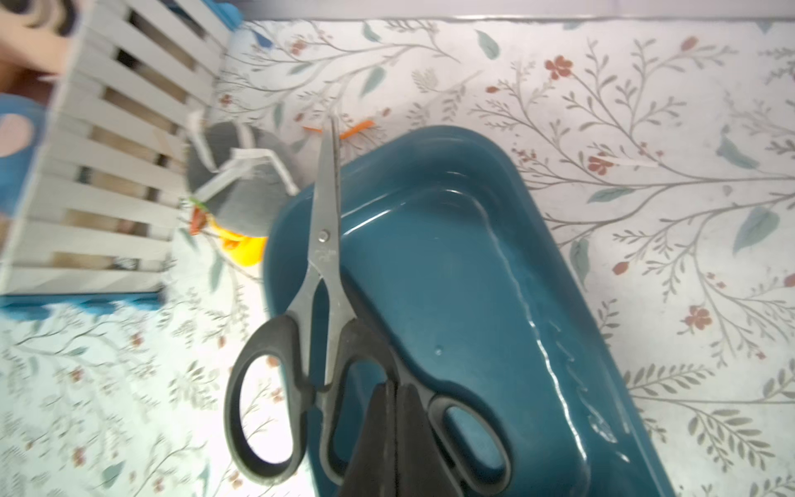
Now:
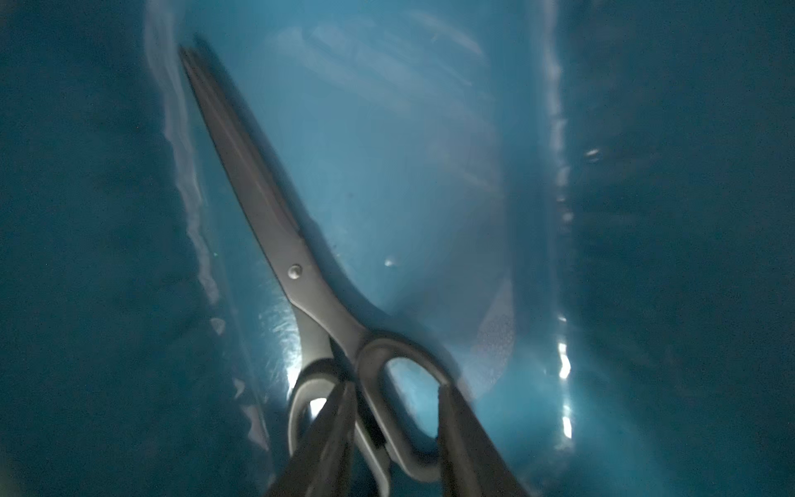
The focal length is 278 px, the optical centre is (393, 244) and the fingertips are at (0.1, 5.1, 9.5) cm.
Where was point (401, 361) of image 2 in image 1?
[458, 410]
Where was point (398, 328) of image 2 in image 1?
[453, 391]
